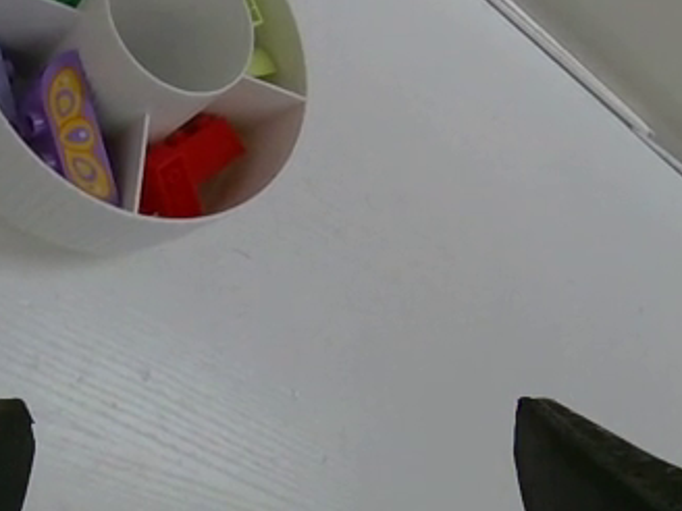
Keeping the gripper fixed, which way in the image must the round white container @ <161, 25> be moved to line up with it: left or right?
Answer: right
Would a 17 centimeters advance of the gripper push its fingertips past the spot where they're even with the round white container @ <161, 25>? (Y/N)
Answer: N
